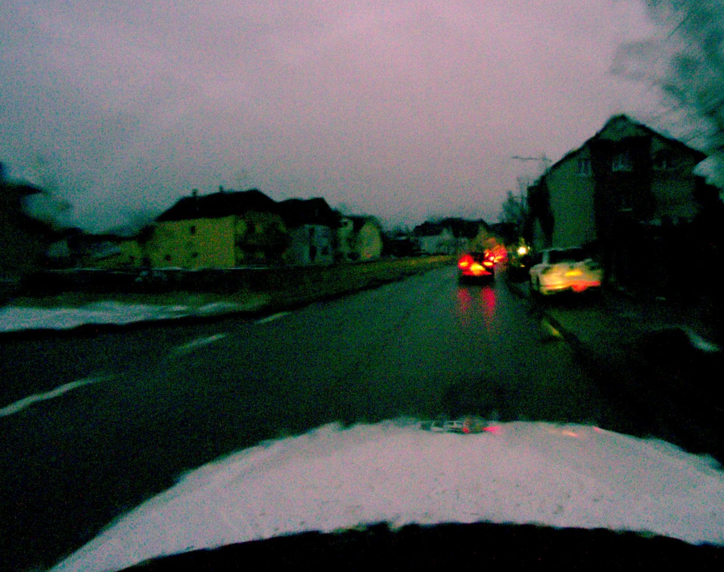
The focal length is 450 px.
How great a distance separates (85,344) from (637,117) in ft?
30.7

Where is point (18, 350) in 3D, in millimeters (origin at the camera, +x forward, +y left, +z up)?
(8439, 5288, -966)

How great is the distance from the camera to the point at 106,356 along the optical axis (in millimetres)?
7770

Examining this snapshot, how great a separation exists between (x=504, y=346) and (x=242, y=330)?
5.42 m

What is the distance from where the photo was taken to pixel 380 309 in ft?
40.5

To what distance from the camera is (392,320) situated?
1040cm

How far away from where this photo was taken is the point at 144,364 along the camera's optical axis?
703 cm

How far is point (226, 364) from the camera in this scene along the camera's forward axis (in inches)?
270

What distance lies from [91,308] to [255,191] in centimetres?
4626

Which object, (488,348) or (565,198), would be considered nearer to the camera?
(488,348)

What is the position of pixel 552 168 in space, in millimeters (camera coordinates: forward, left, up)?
(30613, -14008, 8460)

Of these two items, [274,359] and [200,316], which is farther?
[200,316]

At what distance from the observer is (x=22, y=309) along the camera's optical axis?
13.9 metres

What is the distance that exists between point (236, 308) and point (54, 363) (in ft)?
17.3

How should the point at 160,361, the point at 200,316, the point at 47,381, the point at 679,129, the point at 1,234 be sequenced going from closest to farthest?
the point at 679,129, the point at 47,381, the point at 160,361, the point at 200,316, the point at 1,234

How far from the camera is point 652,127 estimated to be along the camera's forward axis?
4565 mm

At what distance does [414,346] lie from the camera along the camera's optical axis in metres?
7.42

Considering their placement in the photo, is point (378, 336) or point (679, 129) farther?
point (378, 336)

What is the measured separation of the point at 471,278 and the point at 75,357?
17.3 meters

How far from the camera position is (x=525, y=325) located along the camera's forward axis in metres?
9.17

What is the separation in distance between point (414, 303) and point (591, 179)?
22.5 m

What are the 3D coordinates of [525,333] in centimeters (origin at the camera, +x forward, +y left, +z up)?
(824, -311, -92)

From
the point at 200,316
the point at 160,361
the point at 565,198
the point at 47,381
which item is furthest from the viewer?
the point at 565,198
